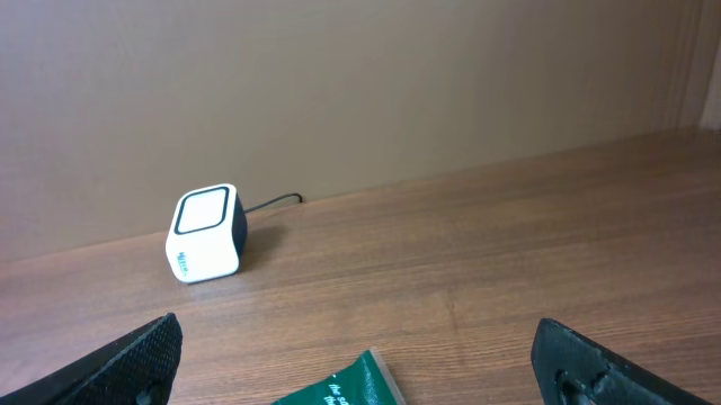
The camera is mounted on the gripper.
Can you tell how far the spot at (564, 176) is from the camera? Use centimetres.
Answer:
52.3
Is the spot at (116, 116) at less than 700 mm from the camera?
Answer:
Yep.
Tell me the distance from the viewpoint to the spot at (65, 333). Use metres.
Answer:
0.441
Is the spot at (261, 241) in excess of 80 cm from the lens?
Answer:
Nope.
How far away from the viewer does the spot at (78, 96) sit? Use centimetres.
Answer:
55.6
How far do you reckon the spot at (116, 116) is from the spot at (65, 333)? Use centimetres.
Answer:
32.3
